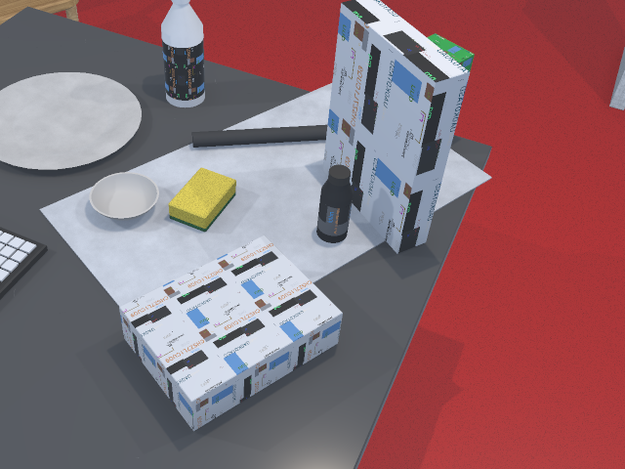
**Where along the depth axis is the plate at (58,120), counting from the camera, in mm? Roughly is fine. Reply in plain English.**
Maybe 1252 mm.

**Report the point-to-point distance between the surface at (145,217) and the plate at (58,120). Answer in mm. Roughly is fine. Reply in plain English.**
Estimated: 282 mm.

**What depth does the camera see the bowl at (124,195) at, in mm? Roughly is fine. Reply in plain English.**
1132 mm or so.

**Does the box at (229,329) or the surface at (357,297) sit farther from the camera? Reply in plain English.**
The surface at (357,297) is farther.

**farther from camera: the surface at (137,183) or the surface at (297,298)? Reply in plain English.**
My answer is the surface at (137,183).

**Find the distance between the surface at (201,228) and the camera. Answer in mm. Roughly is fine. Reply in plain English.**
1094 mm or so.

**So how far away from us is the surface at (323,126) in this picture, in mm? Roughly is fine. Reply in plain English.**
1254 mm from the camera.

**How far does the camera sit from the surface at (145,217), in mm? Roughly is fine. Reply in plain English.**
That's 1109 mm.

